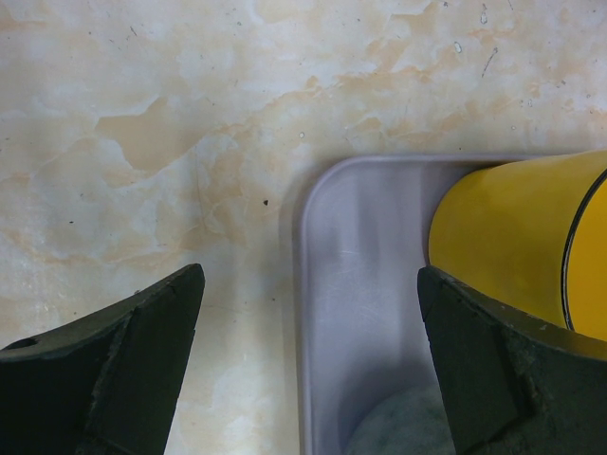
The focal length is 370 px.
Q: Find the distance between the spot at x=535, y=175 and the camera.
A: The camera sees the spot at x=535, y=175 at a depth of 15 centimeters.
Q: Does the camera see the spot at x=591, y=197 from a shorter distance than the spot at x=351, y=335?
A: yes
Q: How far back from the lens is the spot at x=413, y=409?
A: The spot at x=413, y=409 has a depth from the camera of 17 centimeters.
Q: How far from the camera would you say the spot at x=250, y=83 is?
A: The range from the camera to the spot at x=250, y=83 is 17 centimeters.
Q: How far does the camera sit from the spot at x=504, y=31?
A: From where the picture was taken, the spot at x=504, y=31 is about 21 centimeters away.
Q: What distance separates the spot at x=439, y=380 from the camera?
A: In this image, the depth of the spot at x=439, y=380 is roughly 13 centimeters.
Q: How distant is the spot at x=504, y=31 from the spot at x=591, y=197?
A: A straight line from the spot at x=591, y=197 to the spot at x=504, y=31 would be 13 centimeters long.
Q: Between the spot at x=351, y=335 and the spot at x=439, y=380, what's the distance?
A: The distance of the spot at x=351, y=335 from the spot at x=439, y=380 is about 7 centimeters.
